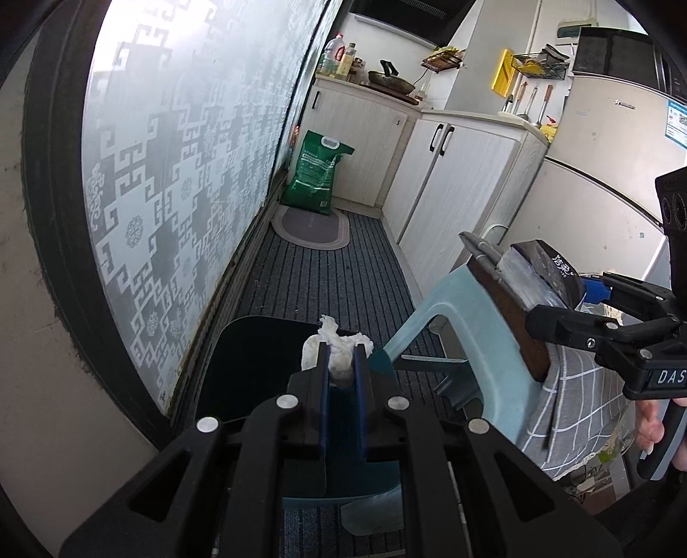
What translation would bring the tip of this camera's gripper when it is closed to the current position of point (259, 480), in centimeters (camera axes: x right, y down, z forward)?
(-1.9, 1.0, -8.5)

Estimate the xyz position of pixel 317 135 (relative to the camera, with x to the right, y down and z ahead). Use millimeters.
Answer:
(-125, -771, 1208)

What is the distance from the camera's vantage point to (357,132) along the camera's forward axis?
4.022ft

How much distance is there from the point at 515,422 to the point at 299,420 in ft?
0.68

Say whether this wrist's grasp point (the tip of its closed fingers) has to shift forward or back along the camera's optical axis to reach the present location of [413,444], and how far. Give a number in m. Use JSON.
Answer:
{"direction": "back", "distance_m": 0.071}

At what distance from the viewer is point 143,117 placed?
0.12 m

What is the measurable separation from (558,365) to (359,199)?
144.7 centimetres

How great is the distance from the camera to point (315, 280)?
89.9cm

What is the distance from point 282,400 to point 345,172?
56.90 inches

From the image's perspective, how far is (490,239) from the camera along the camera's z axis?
2.151 feet

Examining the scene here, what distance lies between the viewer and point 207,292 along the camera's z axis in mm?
465

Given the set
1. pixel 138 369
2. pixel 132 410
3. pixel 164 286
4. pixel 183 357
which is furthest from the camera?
pixel 183 357

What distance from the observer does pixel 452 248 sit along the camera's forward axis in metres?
0.75

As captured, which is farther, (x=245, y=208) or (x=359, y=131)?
(x=359, y=131)

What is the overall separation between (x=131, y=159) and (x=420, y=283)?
2.963ft

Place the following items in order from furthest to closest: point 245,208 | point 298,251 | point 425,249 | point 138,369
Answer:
point 298,251
point 425,249
point 245,208
point 138,369

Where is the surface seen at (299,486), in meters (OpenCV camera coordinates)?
(-0.075, 0.364, 0.371)

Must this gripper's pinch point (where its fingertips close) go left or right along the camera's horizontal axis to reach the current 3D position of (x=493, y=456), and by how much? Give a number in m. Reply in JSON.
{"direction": "right", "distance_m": 0.040}

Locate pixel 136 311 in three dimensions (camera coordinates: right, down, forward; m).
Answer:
(-0.199, 0.027, 0.200)

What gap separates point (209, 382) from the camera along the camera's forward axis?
0.24 metres

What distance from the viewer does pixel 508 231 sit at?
60.4 cm

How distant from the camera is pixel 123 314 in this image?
0.17 metres

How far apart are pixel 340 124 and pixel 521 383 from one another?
1380 mm

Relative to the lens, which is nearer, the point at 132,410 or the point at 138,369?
the point at 132,410

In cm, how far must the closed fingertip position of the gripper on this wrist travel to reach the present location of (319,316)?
64.5

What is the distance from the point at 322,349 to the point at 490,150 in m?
0.78

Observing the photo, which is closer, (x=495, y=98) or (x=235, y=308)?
(x=235, y=308)
